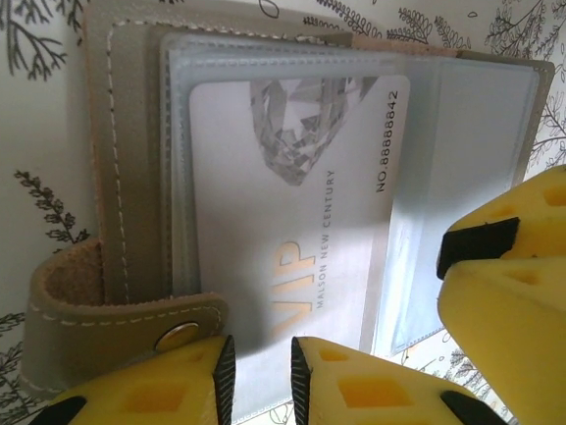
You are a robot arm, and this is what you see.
**Question:** how far the brass-coloured stud from gripper fingers
[inches]
**Answer:** 1.0

**Question:** Which is closest to the gripper fingers — the white card or the card holder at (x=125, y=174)?
**Answer:** white card

